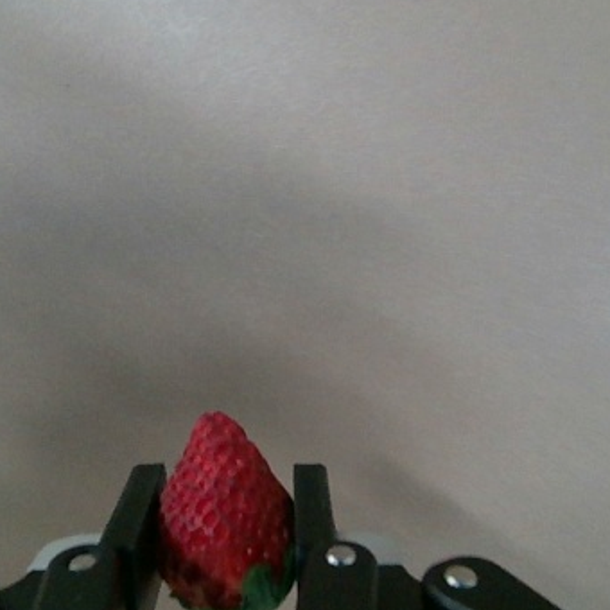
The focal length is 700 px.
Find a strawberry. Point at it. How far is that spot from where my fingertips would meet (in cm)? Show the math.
Where the fingertips would meet: pixel (229, 505), depth ≈ 16.4 cm
Strawberry: pixel (225, 515), depth ≈ 13.2 cm
Ahead = object depth − fingertip depth = 13.2 − 16.4 = -3.2 cm
Right of the fingertips ≈ 0.1 cm
Down from the fingertips ≈ -1.0 cm
Straight-line distance = √(ahead² + right² + down²) = √((-3.2)² + 0.1² + (-1.0)²) = 3.4 cm
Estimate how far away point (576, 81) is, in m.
0.211
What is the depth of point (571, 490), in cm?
20.5
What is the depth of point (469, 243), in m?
0.218
